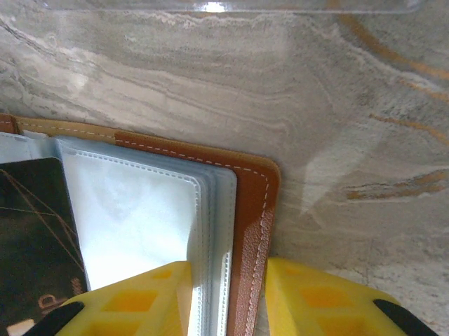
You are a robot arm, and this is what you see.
Give the vertical distance between the gripper's pointing direction and the black card at (31,231) in the hand-mounted camera view. (in cm) Round it. The vertical component of the black card at (31,231)'s offset from the gripper axis, in the wrist image, is 1 cm up.
Is the black card at (31,231) right of the gripper or left of it? With respect to the fingers, the black card at (31,231) is located on the left.
For this image, determine the depth of the black card at (31,231). (in cm) Round it. From the look of it, the black card at (31,231) is 10 cm from the camera.
